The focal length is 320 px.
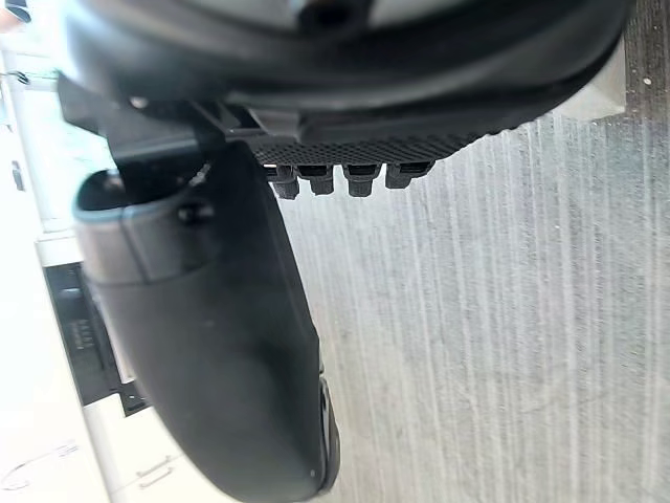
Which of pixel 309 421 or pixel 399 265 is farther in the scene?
pixel 399 265

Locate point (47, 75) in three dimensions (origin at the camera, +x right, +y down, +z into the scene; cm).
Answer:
(-117.7, -73.7, 126.7)

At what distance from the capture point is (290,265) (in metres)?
0.065

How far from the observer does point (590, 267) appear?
56.3 cm

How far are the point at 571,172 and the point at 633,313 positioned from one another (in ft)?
0.861

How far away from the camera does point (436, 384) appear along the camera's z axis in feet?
2.918

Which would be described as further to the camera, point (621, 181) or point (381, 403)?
point (381, 403)

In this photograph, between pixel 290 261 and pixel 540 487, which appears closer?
pixel 290 261

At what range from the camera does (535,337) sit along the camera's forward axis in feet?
2.172

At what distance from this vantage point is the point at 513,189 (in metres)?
0.639

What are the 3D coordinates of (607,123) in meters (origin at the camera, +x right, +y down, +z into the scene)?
(0.439, -0.217, 0.505)

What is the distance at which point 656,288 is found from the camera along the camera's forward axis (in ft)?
1.631

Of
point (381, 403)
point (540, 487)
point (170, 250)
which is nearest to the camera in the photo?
point (170, 250)

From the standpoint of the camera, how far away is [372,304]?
3.379ft

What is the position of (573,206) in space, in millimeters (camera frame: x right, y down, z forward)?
(425, -90, 567)

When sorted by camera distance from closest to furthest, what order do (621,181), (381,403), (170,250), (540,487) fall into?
1. (170,250)
2. (621,181)
3. (540,487)
4. (381,403)

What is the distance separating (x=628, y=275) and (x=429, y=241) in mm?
392

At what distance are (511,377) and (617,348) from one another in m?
0.223

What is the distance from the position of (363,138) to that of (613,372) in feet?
2.433

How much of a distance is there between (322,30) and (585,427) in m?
0.841

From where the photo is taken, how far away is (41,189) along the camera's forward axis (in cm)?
125.4

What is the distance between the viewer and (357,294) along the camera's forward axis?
1078 mm

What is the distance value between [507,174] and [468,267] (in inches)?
8.80
